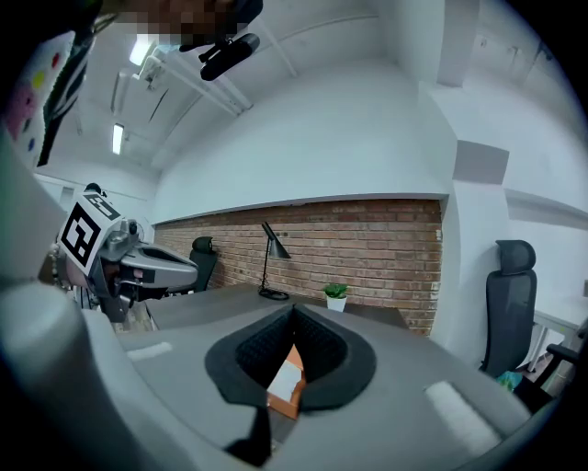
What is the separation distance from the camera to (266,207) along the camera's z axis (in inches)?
48.32

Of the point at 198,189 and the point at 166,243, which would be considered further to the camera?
the point at 166,243

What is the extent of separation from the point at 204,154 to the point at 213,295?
209.3cm

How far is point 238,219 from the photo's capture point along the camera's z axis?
4.559 feet

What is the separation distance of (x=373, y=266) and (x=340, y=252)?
0.23 meters

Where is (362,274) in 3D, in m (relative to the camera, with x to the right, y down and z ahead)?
(0.452, 0.255, 0.820)

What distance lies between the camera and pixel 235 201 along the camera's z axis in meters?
1.24

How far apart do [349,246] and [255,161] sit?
108.9 cm

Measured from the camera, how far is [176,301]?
0.62 meters

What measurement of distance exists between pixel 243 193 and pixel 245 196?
0.06 meters

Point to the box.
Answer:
[284,402]

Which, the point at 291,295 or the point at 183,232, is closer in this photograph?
the point at 291,295

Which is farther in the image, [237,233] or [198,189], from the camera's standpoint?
[198,189]

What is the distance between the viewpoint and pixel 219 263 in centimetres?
147.4

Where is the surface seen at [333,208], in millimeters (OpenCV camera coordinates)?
(291, -188, 956)

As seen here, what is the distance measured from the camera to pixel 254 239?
125.2cm

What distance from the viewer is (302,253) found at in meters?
1.02

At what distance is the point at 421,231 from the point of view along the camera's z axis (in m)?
0.68
